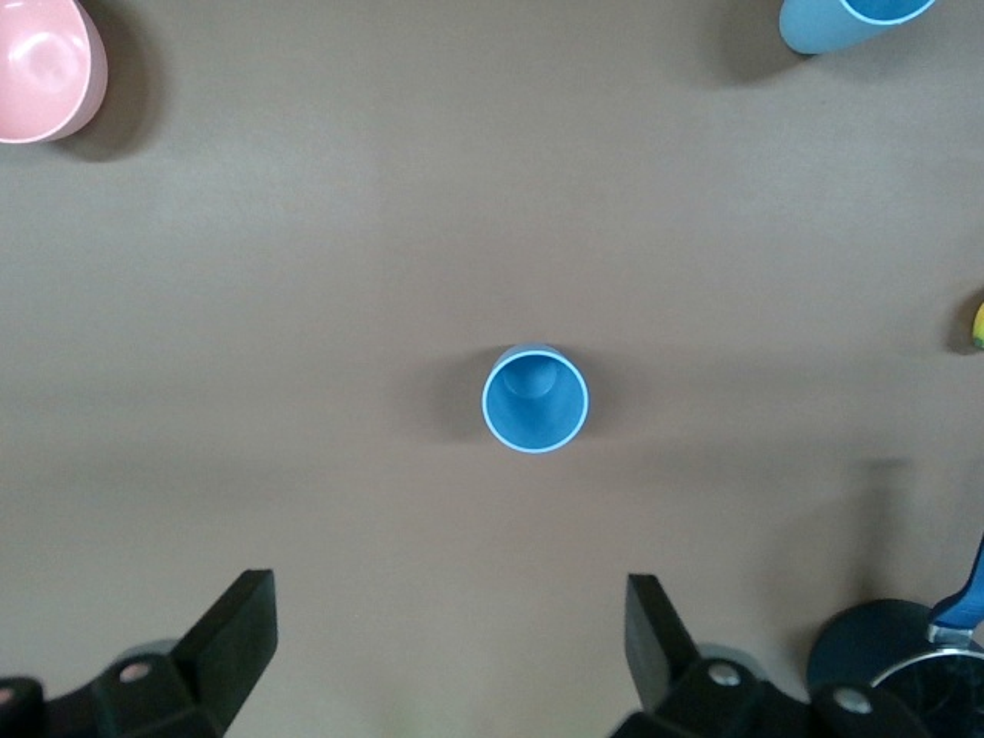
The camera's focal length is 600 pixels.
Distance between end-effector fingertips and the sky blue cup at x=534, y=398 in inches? 15.3
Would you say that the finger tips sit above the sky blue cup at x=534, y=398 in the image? no
